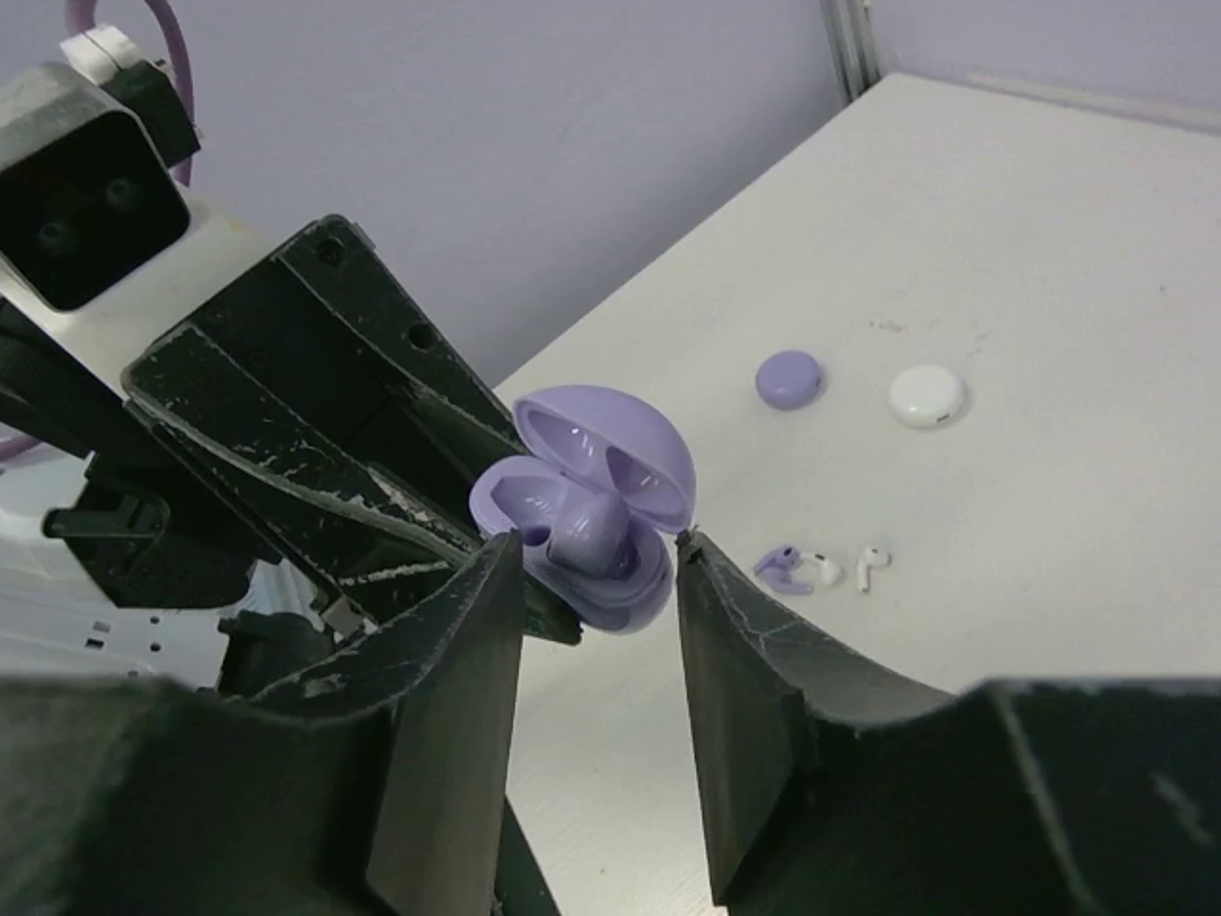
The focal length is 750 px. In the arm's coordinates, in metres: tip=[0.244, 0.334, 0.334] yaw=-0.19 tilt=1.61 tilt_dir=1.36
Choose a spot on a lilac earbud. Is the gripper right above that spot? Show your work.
Lilac earbud: pixel (592, 525)
Going straight down, the gripper lands at: (601, 544)
Error right in the image ≈ 0.001 m
Error up in the image ≈ -0.001 m
Image right, in the arm's axes = (cos(yaw), sin(yaw)) = (cos(-0.19), sin(-0.19)) = (0.982, -0.189)
Image up, in the arm's axes = (-sin(yaw), cos(yaw)) = (0.189, 0.982)
Move = error right × image right + error up × image up = 0.001 × (0.982, -0.189) + (-0.001) × (0.189, 0.982) = (0.001, -0.001) m
Target = tip + move = (0.244, 0.334) + (0.001, -0.001) = (0.245, 0.333) m
Length of the move = √(0.001² + (-0.001)²) = 0.001 m
Lined up (within 0.02 m)? 0.001 < 0.02, so yes
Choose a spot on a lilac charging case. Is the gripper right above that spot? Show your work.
Lilac charging case: pixel (600, 439)
Going straight down, the gripper lands at: (601, 544)
Error right in the image ≈ 0.005 m
Error up in the image ≈ 0.015 m
Image right, in the arm's axes = (cos(yaw), sin(yaw)) = (cos(-0.19), sin(-0.19)) = (0.982, -0.189)
Image up, in the arm's axes = (-sin(yaw), cos(yaw)) = (0.189, 0.982)
Move = error right × image right + error up × image up = 0.005 × (0.982, -0.189) + 0.015 × (0.189, 0.982) = (0.008, 0.014) m
Target = tip + move = (0.244, 0.334) + (0.008, 0.014) = (0.252, 0.348) m
Length of the move = √(0.008² + 0.014²) = 0.016 m
Lined up (within 0.02 m)? 0.016 < 0.02, so yes
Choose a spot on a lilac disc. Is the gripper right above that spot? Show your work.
Lilac disc: pixel (786, 380)
Going straight down, the gripper lands at: (601, 544)
Error right in the image ≈ 0.019 m
Error up in the image ≈ 0.331 m
Image right, in the arm's axes = (cos(yaw), sin(yaw)) = (cos(-0.19), sin(-0.19)) = (0.982, -0.189)
Image up, in the arm's axes = (-sin(yaw), cos(yaw)) = (0.189, 0.982)
Move = error right × image right + error up × image up = 0.019 × (0.982, -0.189) + 0.331 × (0.189, 0.982) = (0.081, 0.321) m
Target = tip + move = (0.244, 0.334) + (0.081, 0.321) = (0.325, 0.655) m
Length of the move = √(0.081² + 0.321²) = 0.331 m
Lined up (within 0.02 m)? 0.331 ≥ 0.02, so no
